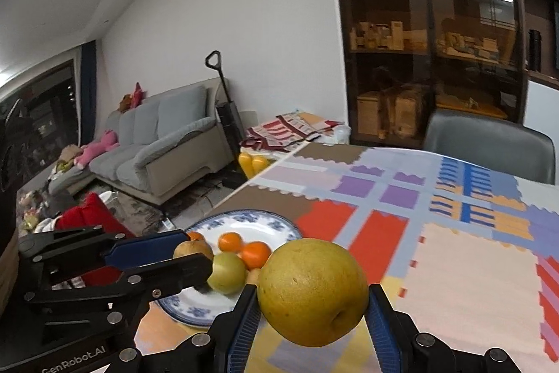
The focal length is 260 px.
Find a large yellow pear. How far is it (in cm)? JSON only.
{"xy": [312, 288], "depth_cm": 9.7}
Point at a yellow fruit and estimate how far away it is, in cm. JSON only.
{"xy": [192, 246], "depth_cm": 14.9}
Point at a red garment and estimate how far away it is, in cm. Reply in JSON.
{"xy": [89, 214], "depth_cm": 40.6}
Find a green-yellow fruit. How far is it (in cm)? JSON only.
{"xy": [227, 279], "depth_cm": 27.3}
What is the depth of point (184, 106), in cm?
194.2
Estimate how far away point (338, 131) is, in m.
1.267
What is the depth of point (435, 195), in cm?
42.7
